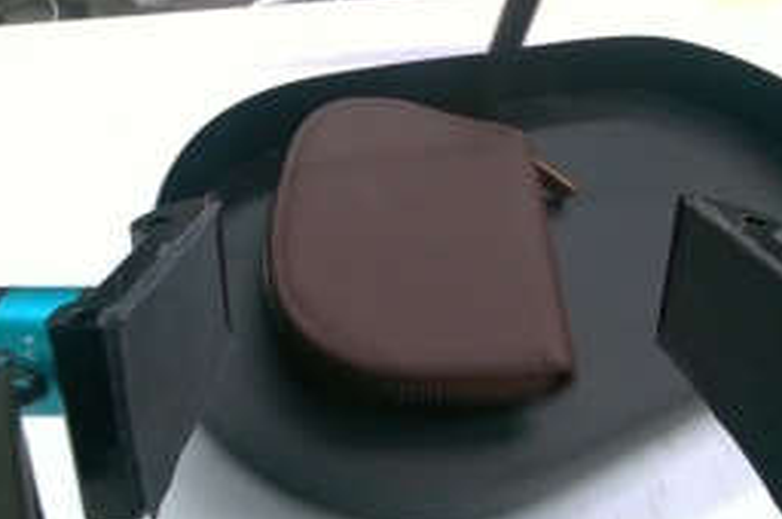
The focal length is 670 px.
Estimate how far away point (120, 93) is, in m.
0.259
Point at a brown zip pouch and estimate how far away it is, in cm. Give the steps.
Location: (423, 248)
Edges: (267, 251), (551, 251)
Size in pixels = 551 - 267 = 284 px
Real size ~ 8.4 cm
Depth = focal length * real size / size in pixels = 670 * 8.4 / 284 = 19.8 cm
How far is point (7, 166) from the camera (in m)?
0.222
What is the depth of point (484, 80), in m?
0.269
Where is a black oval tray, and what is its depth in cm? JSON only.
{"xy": [777, 157], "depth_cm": 30.4}
